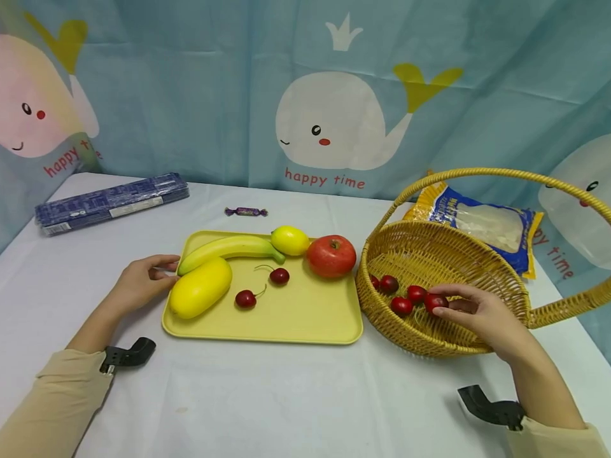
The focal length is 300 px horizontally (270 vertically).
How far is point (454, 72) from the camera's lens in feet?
1.669

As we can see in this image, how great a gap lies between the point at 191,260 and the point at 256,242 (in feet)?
0.377

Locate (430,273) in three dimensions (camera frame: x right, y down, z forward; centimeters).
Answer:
(23.0, 9.2, 57.0)

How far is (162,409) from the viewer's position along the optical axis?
13.90 inches

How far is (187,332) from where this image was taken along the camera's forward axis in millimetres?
416

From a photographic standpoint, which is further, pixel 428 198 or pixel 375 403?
pixel 428 198

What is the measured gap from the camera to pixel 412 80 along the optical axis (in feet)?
1.649

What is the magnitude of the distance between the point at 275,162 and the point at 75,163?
0.444 metres

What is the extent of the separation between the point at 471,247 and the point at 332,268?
10.33 inches

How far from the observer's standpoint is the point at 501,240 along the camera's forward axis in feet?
1.983

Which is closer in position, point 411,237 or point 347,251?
point 347,251

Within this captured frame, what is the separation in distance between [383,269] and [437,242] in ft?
0.414

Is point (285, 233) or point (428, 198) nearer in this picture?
point (285, 233)

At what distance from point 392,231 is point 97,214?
1.783 feet

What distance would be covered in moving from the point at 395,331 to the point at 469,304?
11.5 centimetres

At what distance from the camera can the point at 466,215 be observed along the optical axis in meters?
0.633

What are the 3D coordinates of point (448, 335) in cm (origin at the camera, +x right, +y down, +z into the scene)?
(22.6, 18.9, 49.3)

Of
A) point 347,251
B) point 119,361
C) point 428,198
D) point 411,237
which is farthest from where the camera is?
point 428,198

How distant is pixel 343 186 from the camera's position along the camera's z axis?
693 millimetres

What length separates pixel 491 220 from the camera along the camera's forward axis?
0.629 metres

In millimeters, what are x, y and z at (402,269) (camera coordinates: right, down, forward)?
(177, 83, 560)

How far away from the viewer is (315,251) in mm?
491

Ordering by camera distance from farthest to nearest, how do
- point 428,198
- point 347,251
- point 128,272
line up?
point 428,198, point 347,251, point 128,272
